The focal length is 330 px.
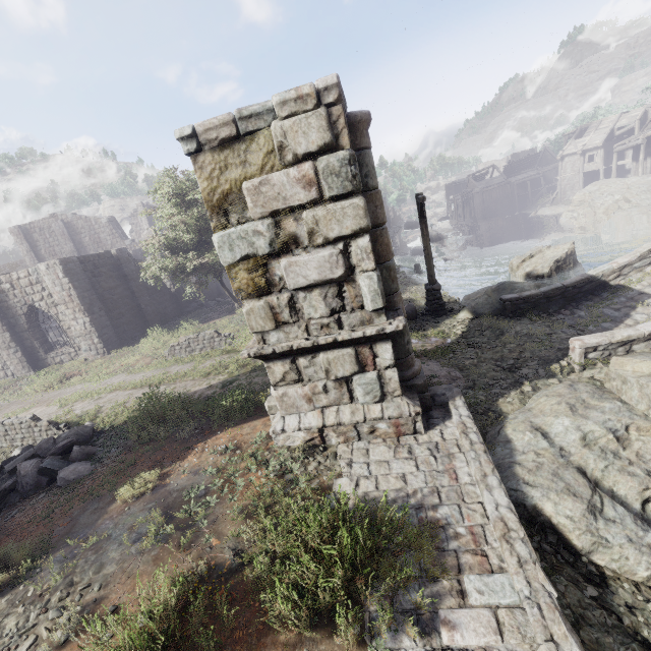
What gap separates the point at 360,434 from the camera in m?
6.45

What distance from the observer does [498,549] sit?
159 inches

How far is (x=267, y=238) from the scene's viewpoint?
5.39m

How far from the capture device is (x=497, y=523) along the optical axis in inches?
167

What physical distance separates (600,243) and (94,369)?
36731 mm

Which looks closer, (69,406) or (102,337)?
(69,406)

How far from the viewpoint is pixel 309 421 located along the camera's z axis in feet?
21.6

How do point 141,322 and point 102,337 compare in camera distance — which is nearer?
point 102,337

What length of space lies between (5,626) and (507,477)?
7.45m

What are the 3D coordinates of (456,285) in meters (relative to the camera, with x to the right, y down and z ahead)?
(8.85, -2.72, 22.03)

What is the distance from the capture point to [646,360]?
6566mm

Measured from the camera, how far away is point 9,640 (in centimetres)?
419

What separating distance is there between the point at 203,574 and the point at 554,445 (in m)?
5.99

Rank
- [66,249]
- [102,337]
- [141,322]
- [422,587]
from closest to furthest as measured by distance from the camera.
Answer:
1. [422,587]
2. [102,337]
3. [141,322]
4. [66,249]

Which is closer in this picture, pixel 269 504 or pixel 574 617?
pixel 574 617

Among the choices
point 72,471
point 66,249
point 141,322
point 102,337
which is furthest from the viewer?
point 66,249

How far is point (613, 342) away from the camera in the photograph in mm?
7352

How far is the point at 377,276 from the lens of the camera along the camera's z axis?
17.7 ft

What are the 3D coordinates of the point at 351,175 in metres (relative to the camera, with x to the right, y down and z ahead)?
(0.39, -2.25, 4.88)

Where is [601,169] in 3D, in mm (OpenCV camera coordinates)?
(36244, -20492, 42719)

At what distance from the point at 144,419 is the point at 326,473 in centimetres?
654

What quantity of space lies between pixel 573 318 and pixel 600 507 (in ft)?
23.0

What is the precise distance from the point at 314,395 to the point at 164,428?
4.59m
